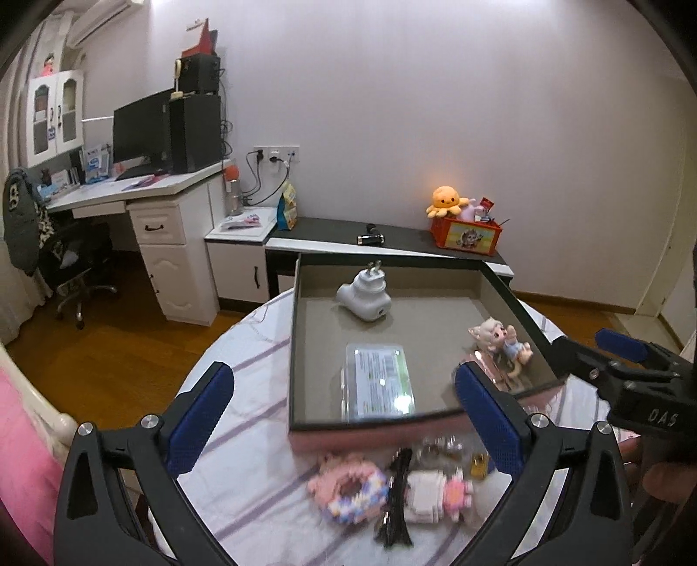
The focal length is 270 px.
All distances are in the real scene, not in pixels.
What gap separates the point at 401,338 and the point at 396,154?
116.8 cm

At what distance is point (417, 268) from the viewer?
1.217ft

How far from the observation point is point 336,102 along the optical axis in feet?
3.53

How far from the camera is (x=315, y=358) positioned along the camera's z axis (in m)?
0.28

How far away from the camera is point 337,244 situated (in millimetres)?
1180

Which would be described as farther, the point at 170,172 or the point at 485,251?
the point at 485,251

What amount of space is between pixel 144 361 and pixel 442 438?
1.33 meters

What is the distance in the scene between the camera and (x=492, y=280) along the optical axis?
0.35 meters

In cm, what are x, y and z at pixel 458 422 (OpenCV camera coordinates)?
(9.6, 11.2, 18.6)

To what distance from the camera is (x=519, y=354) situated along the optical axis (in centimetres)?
24.7

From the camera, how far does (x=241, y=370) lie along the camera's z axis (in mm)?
256

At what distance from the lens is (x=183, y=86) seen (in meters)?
0.78

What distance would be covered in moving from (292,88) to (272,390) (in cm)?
134.5

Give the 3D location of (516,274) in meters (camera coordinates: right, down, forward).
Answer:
(1.163, -0.080, 1.516)

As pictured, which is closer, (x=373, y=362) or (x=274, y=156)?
(x=373, y=362)

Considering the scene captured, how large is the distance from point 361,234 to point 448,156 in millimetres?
621

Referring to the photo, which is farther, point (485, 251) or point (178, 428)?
point (485, 251)

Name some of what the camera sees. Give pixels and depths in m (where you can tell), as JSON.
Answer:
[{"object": "black hair clip", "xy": [394, 500], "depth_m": 0.153}, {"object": "bead donut", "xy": [348, 487], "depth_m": 0.154}, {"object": "worktop", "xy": [244, 361], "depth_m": 0.266}, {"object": "floor", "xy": [109, 356]}]
